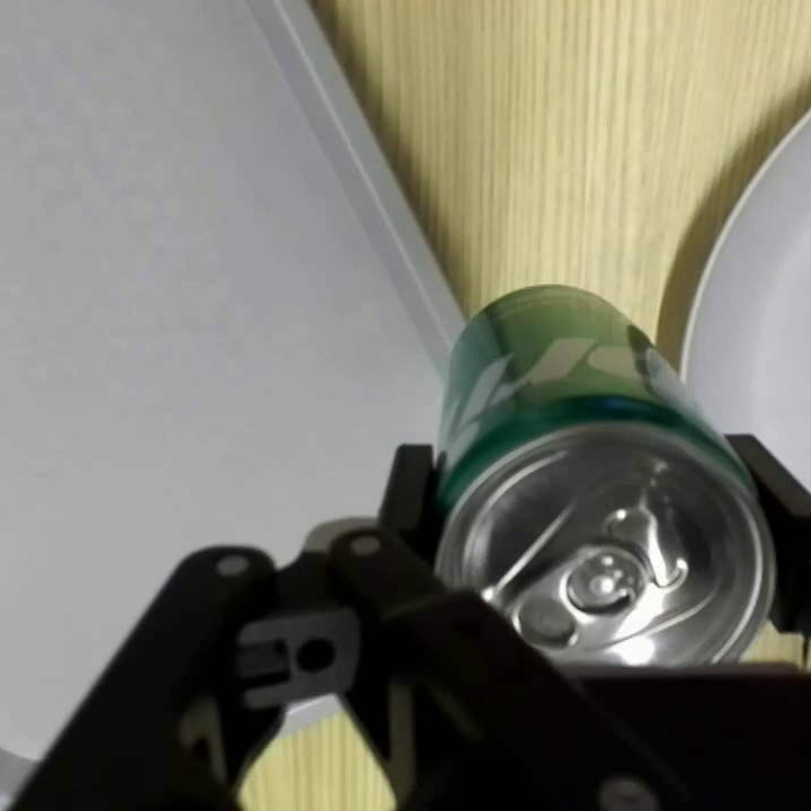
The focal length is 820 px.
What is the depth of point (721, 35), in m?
0.28
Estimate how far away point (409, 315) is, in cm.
31.3
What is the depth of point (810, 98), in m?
0.29
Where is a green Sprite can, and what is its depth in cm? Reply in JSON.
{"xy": [603, 536], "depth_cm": 13.6}
